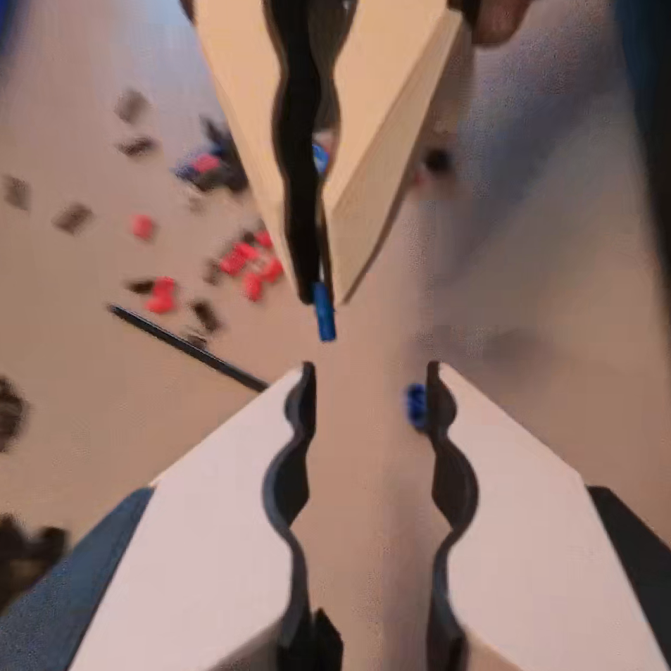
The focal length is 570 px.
Check the photo: how much farther is point (329, 48) than point (496, 465) in millimetres? Leave out the unit.
70
How far is point (362, 130) from me, looking through this camera in millimetres? Leave out the unit.
130
Give the depth of point (126, 60) relative to the camera. [millimetres] Leave out the unit.
343
How much farther from the viewer is point (330, 453) than point (136, 539) in millimetres? Leave out the unit.
120
